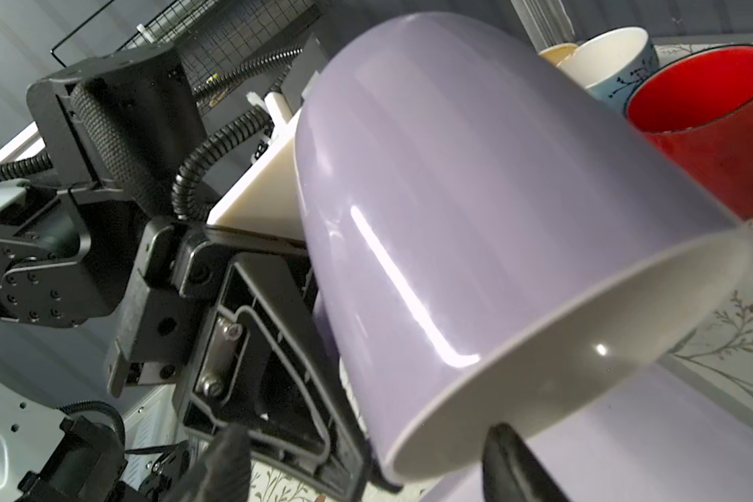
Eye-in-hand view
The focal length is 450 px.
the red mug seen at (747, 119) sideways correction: 23 cm right
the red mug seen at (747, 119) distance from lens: 27 cm
